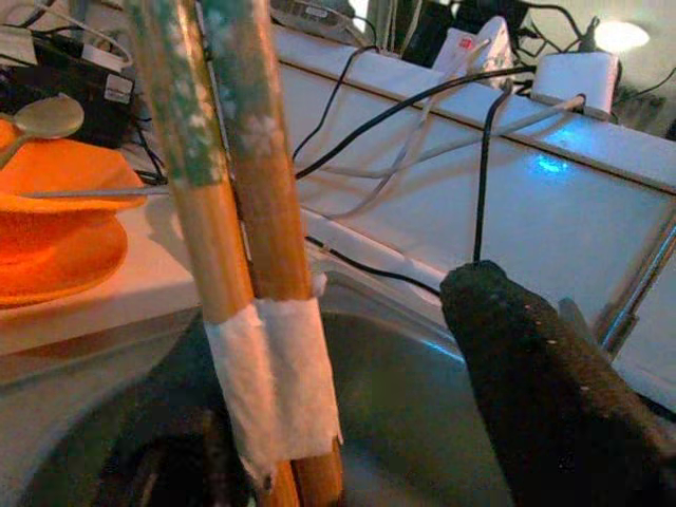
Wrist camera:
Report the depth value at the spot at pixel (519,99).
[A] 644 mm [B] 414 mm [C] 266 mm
B
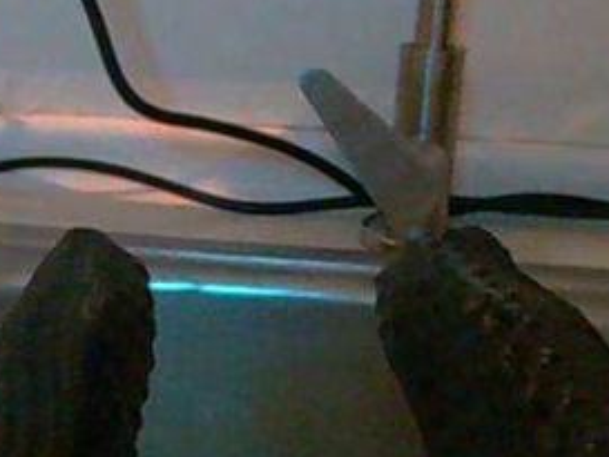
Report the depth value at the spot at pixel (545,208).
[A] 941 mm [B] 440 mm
B
